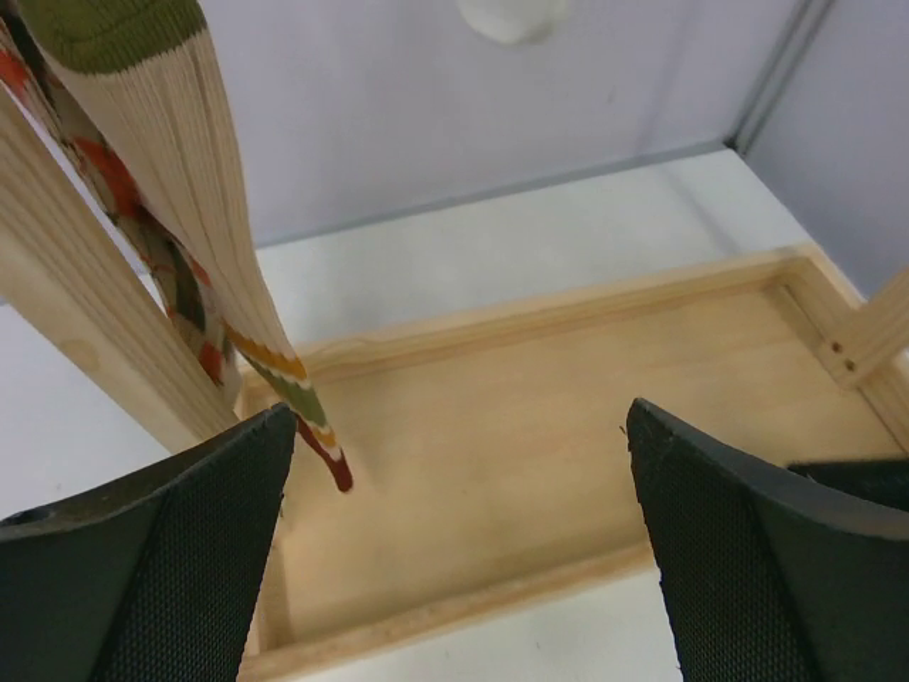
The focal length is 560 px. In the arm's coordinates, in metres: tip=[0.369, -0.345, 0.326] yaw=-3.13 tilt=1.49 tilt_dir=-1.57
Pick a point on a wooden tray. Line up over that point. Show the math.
Wooden tray: pixel (477, 419)
Going straight down, the gripper lands at: (430, 599)
Offset right in the image ≈ 0.037 m
Offset up in the image ≈ 0.152 m
Image right, in the arm's axes = (cos(yaw), sin(yaw)) = (cos(-3.13), sin(-3.13)) = (-1.000, -0.012)
Image up, in the arm's axes = (-sin(yaw), cos(yaw)) = (0.012, -1.000)
Move = offset right × image right + offset up × image up = 0.037 × (-1.000, -0.012) + 0.152 × (0.012, -1.000) = (-0.035, -0.152) m
Goal = tip + move = (0.369, -0.345) + (-0.035, -0.152) = (0.334, -0.497) m
Length of the move = √((-0.035)² + (-0.152)²) = 0.156 m
Lined up already (within 0.02 m)? 0.156 ≥ 0.02, so no
